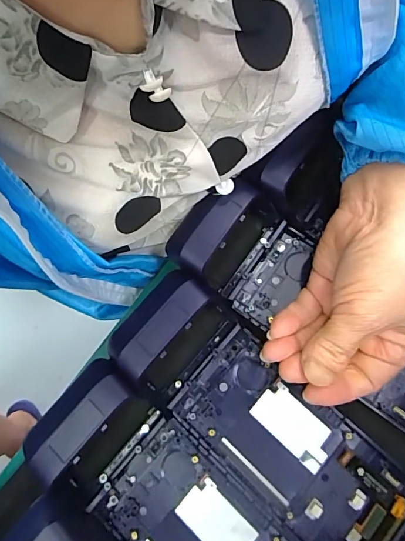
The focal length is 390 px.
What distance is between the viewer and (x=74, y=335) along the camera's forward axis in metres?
1.181

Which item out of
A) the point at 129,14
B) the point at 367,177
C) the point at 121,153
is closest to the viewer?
the point at 129,14

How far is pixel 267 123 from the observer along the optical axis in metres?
0.233

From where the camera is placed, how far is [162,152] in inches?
8.82

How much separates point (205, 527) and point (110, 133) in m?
0.264

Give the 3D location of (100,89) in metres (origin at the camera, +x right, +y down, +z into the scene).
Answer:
(-0.052, -0.092, 0.189)

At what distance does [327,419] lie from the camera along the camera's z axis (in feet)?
0.958

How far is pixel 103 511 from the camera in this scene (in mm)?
285

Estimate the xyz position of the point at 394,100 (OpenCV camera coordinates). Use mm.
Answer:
(114, -101, 230)

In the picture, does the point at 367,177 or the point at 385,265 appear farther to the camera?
the point at 367,177

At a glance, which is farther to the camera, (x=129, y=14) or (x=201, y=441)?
(x=201, y=441)

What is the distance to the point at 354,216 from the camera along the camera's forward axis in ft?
0.795

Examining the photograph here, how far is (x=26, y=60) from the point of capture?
0.161 m

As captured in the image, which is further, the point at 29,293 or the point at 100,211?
the point at 29,293

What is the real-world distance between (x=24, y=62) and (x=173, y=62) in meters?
0.069

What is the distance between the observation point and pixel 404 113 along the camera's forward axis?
0.228m

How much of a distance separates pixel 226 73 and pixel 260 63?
0.018 m

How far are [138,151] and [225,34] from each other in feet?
0.249

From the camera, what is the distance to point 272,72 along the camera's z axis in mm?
204

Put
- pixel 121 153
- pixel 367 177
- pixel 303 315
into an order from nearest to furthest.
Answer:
1. pixel 121 153
2. pixel 367 177
3. pixel 303 315

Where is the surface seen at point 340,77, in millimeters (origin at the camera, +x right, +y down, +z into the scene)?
(81, -114, 225)

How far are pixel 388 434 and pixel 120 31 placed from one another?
0.301 meters

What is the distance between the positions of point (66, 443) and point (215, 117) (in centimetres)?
22.0
